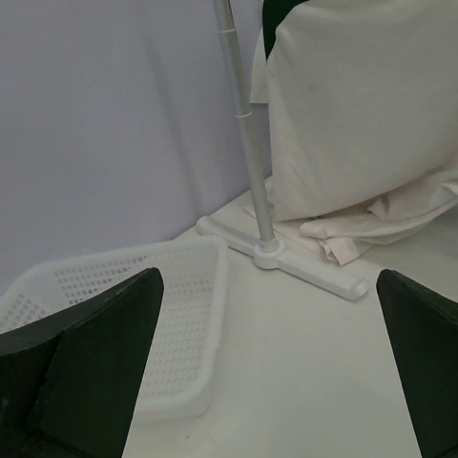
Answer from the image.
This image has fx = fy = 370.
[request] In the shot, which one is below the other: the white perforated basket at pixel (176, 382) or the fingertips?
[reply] In the shot, the white perforated basket at pixel (176, 382) is below the fingertips.
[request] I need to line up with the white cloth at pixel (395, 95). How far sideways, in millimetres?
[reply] Estimate: 154 mm right.
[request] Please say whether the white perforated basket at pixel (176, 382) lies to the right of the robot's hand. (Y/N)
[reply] N
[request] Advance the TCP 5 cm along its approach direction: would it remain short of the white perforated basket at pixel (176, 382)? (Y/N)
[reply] Y
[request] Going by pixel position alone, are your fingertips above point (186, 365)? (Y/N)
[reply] Y.
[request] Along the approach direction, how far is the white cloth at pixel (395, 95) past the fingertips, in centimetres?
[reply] 36.9 cm more.
